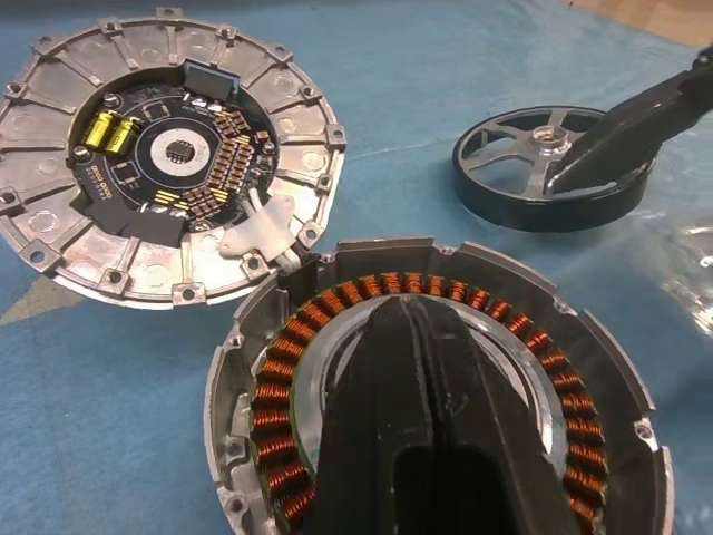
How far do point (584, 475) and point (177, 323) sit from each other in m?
0.12

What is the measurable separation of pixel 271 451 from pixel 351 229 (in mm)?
106

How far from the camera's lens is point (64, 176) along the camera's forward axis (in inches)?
4.34

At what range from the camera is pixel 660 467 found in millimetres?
90

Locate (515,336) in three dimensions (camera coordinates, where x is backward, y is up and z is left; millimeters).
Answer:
(-115, -17, -42)

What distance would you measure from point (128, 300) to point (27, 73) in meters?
0.07

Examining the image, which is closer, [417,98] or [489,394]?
[489,394]

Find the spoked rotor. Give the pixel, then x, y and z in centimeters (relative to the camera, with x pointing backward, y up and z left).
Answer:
(524, 210), at (-17.6, 2.4, -6.8)

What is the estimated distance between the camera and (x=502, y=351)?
11.2cm

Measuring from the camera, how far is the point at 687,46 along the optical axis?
1.383ft

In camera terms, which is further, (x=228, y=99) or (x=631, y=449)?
(x=228, y=99)

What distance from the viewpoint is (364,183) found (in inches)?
8.05

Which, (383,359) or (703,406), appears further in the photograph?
(703,406)

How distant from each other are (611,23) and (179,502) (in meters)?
0.56

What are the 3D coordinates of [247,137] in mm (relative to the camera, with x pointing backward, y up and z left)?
(-132, 40, 32)

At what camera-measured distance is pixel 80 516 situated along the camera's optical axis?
98 millimetres

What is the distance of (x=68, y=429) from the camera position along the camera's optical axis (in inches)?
4.42

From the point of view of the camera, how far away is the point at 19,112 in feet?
0.37
